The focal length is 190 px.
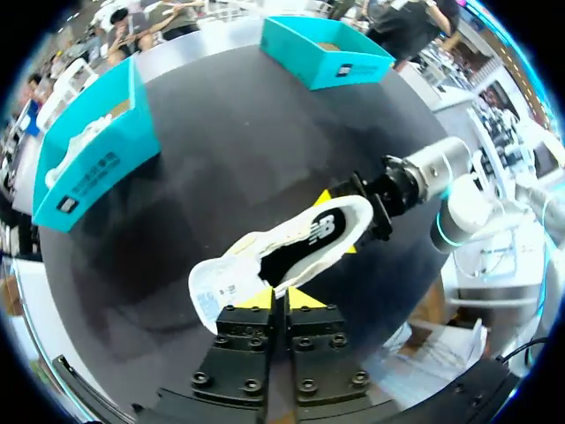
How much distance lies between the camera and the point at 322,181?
0.37m

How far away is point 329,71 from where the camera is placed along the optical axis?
1.225 feet

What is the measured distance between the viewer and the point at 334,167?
38.4 centimetres

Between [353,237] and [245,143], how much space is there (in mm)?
275

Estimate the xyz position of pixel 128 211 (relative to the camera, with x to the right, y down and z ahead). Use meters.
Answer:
(-0.314, -0.010, 0.291)

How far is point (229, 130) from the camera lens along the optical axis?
1.191 feet

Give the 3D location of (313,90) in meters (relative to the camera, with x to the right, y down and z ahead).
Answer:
(0.092, -0.352, 0.432)

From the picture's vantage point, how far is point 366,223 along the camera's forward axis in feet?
0.81

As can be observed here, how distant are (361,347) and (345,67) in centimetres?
70.6

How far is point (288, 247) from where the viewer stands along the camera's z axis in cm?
30.0

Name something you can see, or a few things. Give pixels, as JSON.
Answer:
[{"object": "tongue", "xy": [226, 285]}]

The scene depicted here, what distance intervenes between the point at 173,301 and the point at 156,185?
227 millimetres

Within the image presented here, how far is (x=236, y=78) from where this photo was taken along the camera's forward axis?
15.84 inches

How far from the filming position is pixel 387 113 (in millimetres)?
473

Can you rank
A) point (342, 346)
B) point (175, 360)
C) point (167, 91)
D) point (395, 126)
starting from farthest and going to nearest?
point (395, 126) → point (167, 91) → point (175, 360) → point (342, 346)

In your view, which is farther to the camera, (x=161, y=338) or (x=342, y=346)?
(x=161, y=338)

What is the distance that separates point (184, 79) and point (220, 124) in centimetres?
24.0

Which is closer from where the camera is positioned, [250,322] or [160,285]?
[250,322]
